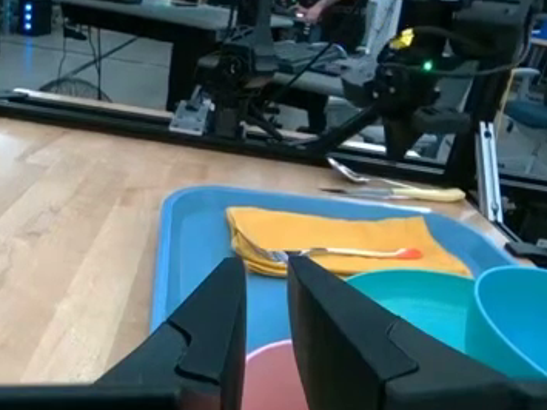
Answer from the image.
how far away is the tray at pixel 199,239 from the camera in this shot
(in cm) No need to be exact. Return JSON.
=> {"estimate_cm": 48}
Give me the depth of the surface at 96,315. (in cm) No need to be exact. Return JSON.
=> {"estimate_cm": 35}
